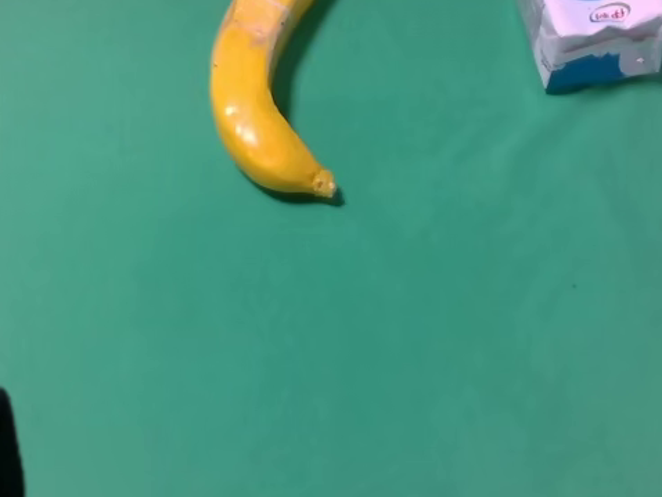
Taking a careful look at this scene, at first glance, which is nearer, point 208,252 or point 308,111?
point 208,252

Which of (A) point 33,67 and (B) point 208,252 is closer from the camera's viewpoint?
(B) point 208,252

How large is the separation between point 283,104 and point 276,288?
0.378 ft

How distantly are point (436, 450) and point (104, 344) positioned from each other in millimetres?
156

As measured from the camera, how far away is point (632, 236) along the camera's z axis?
0.415m

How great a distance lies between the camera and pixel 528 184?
43.1 cm

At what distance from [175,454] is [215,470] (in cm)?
1.9

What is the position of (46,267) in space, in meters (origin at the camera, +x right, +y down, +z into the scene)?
(-0.138, 0.009, 0.408)

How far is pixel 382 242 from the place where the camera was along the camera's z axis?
413mm

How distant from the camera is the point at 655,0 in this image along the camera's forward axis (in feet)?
1.435

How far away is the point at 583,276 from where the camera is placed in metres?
0.404

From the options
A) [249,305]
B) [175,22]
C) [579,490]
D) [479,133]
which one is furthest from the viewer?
[175,22]

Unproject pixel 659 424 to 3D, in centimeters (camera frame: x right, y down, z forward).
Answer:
(14.0, 7.5, 36.6)

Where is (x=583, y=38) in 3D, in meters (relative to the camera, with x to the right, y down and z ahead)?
(0.128, -0.107, 0.430)

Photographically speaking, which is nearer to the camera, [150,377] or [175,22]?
[150,377]

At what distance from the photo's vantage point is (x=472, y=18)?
493 mm

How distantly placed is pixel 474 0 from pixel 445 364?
0.774 ft

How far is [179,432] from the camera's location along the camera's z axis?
365mm

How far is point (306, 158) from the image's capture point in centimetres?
41.5

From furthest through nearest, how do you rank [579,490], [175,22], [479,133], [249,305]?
[175,22] > [479,133] > [249,305] > [579,490]

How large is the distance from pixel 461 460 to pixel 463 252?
0.333ft

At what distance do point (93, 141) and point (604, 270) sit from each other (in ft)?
0.882

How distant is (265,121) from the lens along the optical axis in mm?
418
